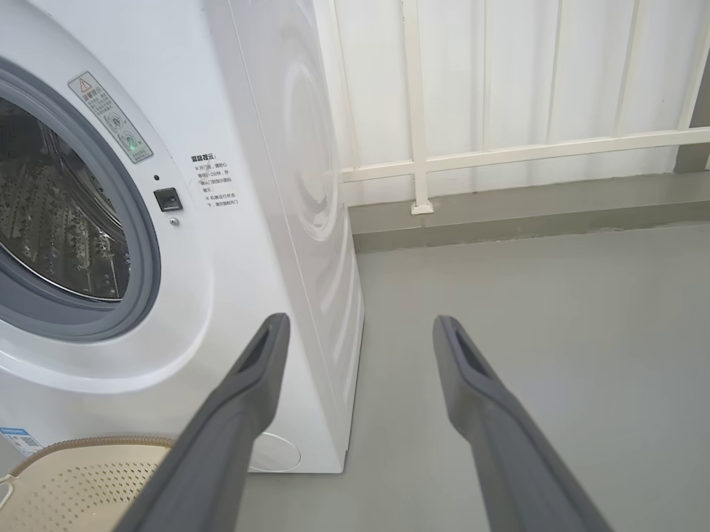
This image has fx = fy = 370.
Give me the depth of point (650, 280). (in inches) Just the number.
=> 31.9
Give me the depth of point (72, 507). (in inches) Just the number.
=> 21.5
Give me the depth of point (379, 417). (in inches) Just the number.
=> 24.9
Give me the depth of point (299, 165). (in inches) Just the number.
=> 17.4
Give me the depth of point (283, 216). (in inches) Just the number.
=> 14.8
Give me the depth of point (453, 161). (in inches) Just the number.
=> 42.3
